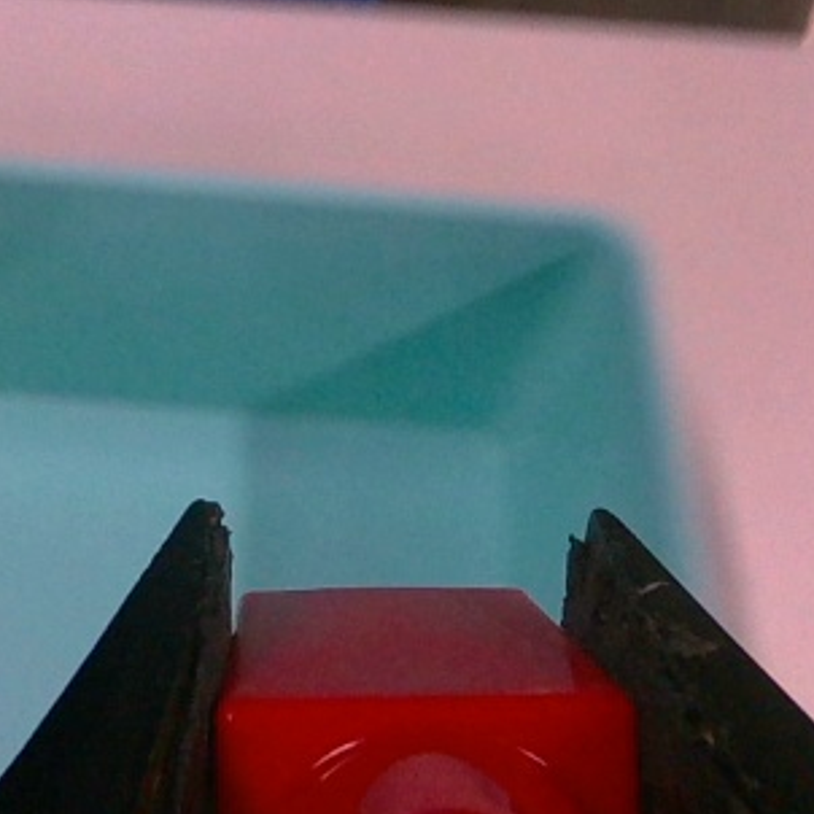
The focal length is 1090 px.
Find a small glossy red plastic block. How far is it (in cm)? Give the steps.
Pixel: (416, 734)
Endpoints: (219, 737), (634, 737)
Span in pixels = 634 - 219 = 415 px
Physical span: about 3.1 cm
Depth = focal length * physical span / span in pixels = 1090 * 3.1 / 415 = 8.1 cm
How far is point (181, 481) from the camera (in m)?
0.308
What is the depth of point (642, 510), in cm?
22.5
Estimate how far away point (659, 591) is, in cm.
8.3
